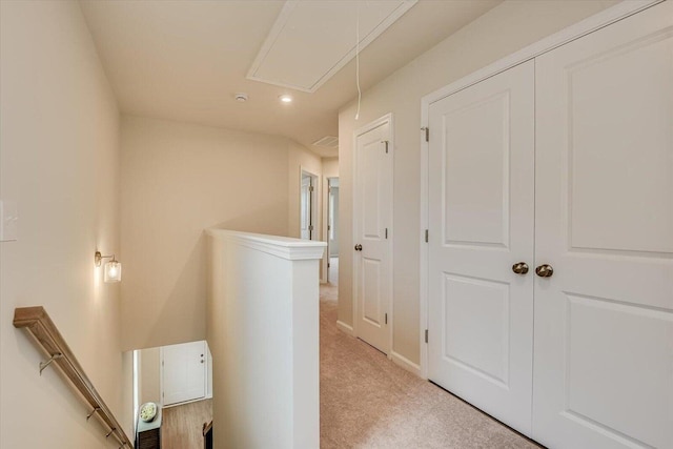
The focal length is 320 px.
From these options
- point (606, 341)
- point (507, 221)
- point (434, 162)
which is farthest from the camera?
point (434, 162)

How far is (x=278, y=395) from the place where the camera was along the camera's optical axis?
1465mm

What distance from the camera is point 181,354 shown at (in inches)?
236

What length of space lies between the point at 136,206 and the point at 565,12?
4093mm

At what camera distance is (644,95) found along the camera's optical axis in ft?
4.00

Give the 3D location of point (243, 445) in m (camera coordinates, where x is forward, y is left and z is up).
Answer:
(2.08, 0.61, -1.45)

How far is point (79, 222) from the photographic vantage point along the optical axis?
1.80 meters

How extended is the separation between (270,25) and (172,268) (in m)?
3.04

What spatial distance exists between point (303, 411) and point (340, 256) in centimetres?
196

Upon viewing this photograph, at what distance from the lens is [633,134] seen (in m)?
1.24

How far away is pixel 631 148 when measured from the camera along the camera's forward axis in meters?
1.25

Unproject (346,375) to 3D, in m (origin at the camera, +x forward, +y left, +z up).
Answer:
(2.25, -0.07, -1.07)

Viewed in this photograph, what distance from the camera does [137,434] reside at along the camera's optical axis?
4777 mm

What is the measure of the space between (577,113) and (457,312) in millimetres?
1214

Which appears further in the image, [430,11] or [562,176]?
[430,11]

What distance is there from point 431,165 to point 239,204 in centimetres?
285

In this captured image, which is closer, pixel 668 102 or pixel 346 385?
pixel 668 102

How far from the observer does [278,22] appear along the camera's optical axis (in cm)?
188

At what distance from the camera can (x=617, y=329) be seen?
1.28 metres

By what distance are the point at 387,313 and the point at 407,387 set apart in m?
0.60

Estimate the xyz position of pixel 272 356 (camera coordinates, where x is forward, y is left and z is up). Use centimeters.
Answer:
(155, 31, -65)

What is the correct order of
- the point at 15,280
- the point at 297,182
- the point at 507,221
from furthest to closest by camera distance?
1. the point at 297,182
2. the point at 507,221
3. the point at 15,280

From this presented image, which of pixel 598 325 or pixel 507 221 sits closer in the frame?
pixel 598 325
